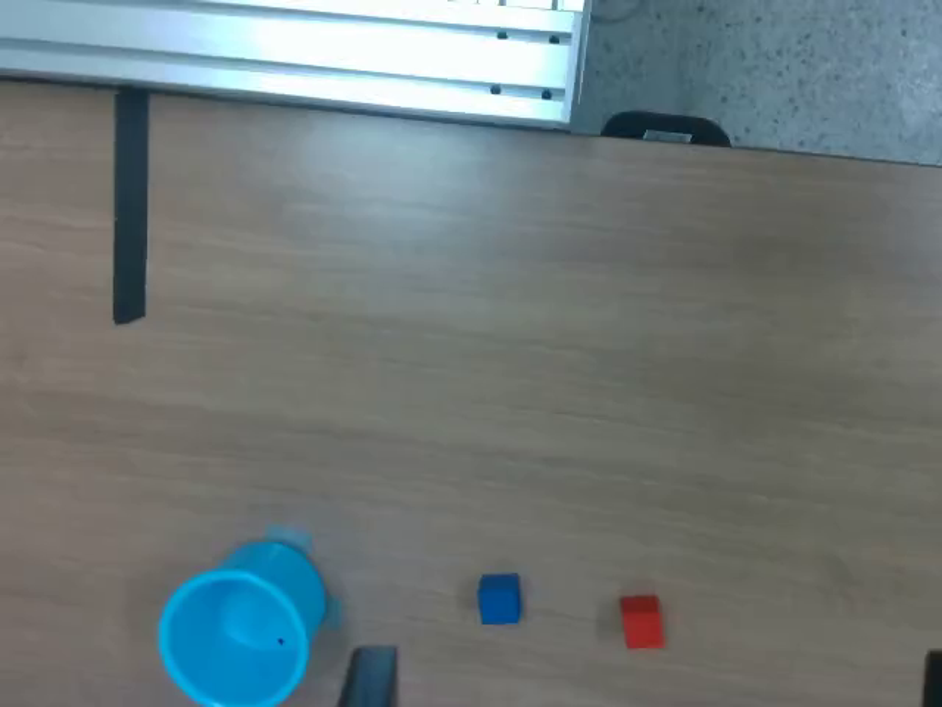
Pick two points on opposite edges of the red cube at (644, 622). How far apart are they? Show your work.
Real size ≈ 2.5 cm
Edges: (623, 625), (661, 620)
Apparent size = √((661 − 623)² + (625 − 620)²) = 38 px
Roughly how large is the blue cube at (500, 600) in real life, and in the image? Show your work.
Real size ≈ 3.3 cm
Edges: (500, 575), (500, 623)
Apparent size = 623 − 575 = 48 px
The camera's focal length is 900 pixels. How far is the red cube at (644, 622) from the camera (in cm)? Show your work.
Depth = focal length × real size ÷ apparent size = 900 × 2.5 ÷ 38 = 59.2 cm
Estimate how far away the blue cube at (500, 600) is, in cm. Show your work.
Depth = focal length × real size ÷ apparent size = 900 × 3.3 ÷ 48 = 61.9 cm
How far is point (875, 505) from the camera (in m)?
0.594
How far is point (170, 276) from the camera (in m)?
0.618
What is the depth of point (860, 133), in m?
1.157
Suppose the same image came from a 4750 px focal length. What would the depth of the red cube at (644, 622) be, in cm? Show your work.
Depth = focal length × real size ÷ apparent size = 4750 × 2.5 ÷ 38 = 312.5 cm
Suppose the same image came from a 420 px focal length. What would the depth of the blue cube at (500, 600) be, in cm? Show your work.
Depth = focal length × real size ÷ apparent size = 420 × 3.3 ÷ 48 = 28.9 cm
